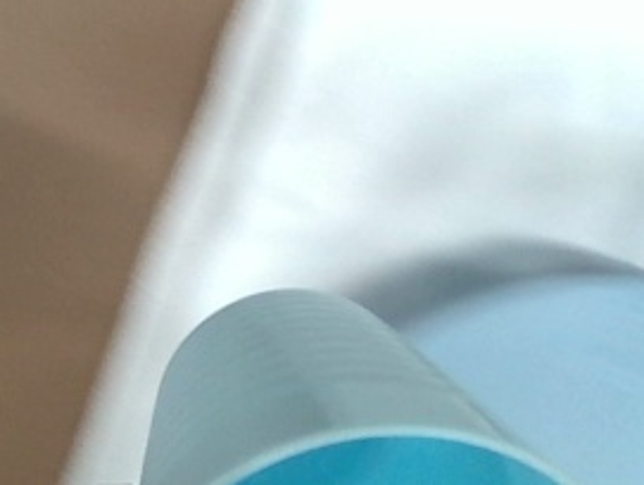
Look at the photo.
does the spot at (5, 191) sit further than 160mm away from the lens
A: No
B: Yes

B

Can you tell how far the spot at (476, 3) is from the camera?
A: 176mm
B: 277mm

B

Where along the depth axis is the spot at (409, 300), counting from the camera?
A: 194mm
B: 303mm

B

